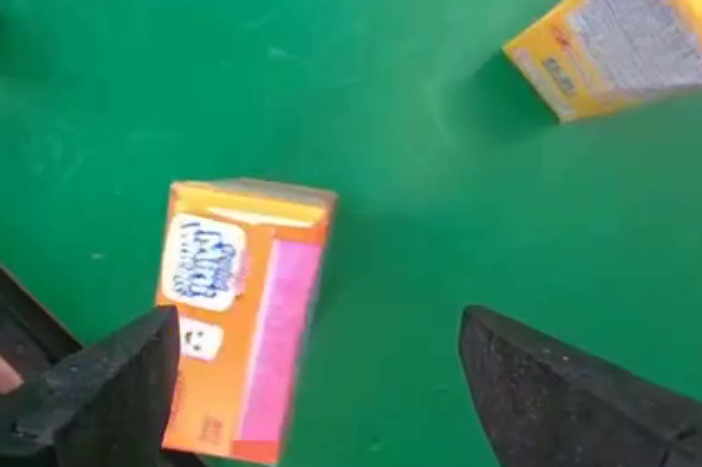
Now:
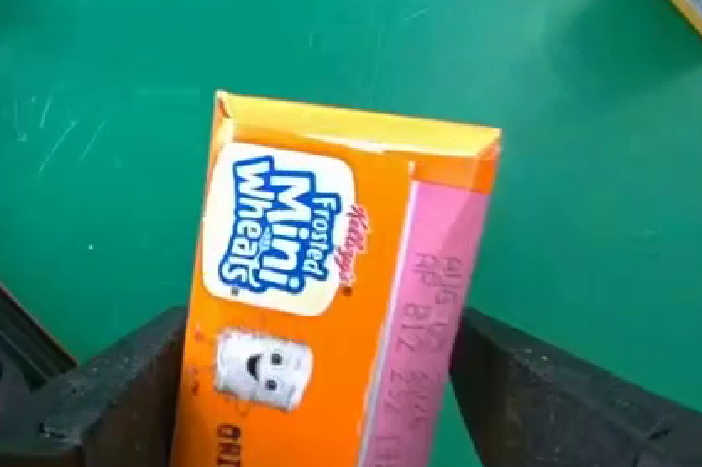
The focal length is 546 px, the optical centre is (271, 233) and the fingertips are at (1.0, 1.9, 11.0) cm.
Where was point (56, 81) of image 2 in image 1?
[66, 124]
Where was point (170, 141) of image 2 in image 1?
[157, 174]
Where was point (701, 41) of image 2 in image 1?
[548, 110]
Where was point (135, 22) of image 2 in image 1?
[129, 80]
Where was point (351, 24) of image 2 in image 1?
[297, 87]
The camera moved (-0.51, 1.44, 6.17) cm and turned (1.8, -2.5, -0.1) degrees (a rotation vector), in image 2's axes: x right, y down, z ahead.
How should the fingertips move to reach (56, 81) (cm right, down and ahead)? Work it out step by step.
In image 1: (66, 124)
Lens distortion: small
Without the rotation = (66, 124) rotated by (-1.8, 2.5, 0.1) degrees = (94, 143)
Parallax in y = 143 - 81 = 62 px
Pixels from centre = 143 - 233 = -90 px
Depth = (focal length × move down - pixels from centre × move ahead) / parallax = (546 × 1.44 - (-90) × 6.17) / 62 = (786.24 - (-555.3)) / 62 = 1341.54 / 62 = 21.6 cm
Right of the camera = (x - centre x) × depth / focal length = (56 - 271) × 21.6 / 546 = -8.5 cm
Down from the camera = (y - centre y) × depth / focal length = (81 - 233) × 21.6 / 546 = -6.0 cm
Offset = (right, down, depth) - fingertips = (-8.5, -6.0, 21.6) - (1.0, 1.9, 11.0) = (-9.5, -7.9, 10.6) cm
Would the fingertips close on that exact spot? no
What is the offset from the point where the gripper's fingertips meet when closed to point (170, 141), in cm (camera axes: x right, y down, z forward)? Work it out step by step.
In image 1: (157, 174)
Lens distortion: small
Without the rotation = (157, 174) rotated by (-1.8, 2.5, 0.1) degrees = (182, 192)
Parallax in y = 192 - 141 = 51 px
Pixels from centre = 192 - 233 = -41 px
Depth = (focal length × move down - pixels from centre × move ahead) / parallax = (546 × 1.44 - (-41) × 6.17) / 51 = (786.24 - (-252.97)) / 51 = 1039.21 / 51 = 20.4 cm
Right of the camera = (x - centre x) × depth / focal length = (170 - 271) × 20.4 / 546 = -3.8 cm
Down from the camera = (y - centre y) × depth / focal length = (141 - 233) × 20.4 / 546 = -3.4 cm
Offset = (right, down, depth) - fingertips = (-3.8, -3.4, 20.4) - (1.0, 1.9, 11.0) = (-4.8, -5.3, 9.4) cm
Would the fingertips close on that exact spot? no
